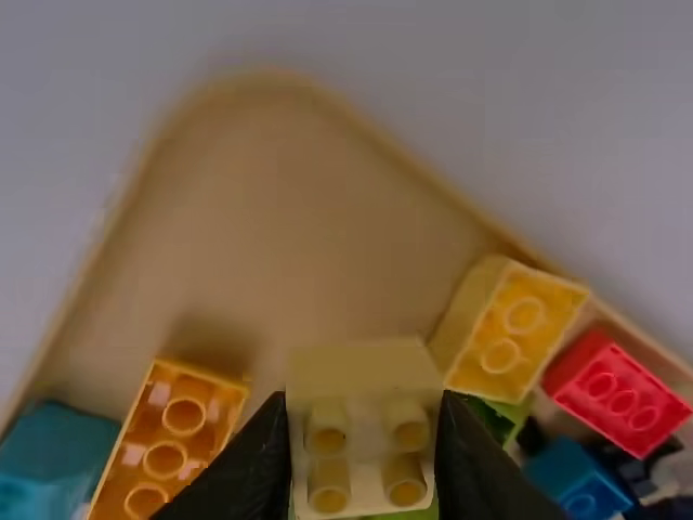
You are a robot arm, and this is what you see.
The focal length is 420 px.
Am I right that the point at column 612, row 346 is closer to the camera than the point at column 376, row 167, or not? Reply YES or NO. NO
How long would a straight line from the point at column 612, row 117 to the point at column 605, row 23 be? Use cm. 2.9 cm
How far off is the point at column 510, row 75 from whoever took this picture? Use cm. 12.9 cm
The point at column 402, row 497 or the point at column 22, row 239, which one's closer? the point at column 402, row 497
